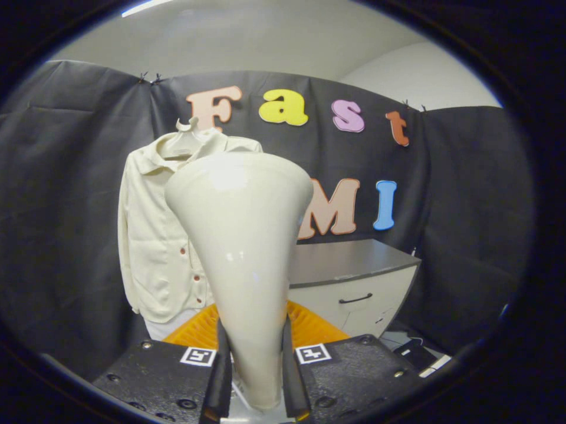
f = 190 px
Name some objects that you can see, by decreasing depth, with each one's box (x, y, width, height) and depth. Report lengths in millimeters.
1. colorful letter: [373, 180, 24, 50]; 873 mm
2. colorful letter: [298, 178, 62, 62]; 872 mm
3. colorful letter: [385, 111, 24, 36]; 798 mm
4. colorful letter: [331, 100, 34, 32]; 791 mm
5. colorful letter: [259, 89, 49, 37]; 767 mm
6. colorful letter: [186, 86, 56, 44]; 736 mm
7. white drawer cabinet: [289, 240, 131, 97]; 463 mm
8. cream button jacket: [118, 118, 144, 205]; 453 mm
9. clothes hanger: [159, 117, 51, 43]; 451 mm

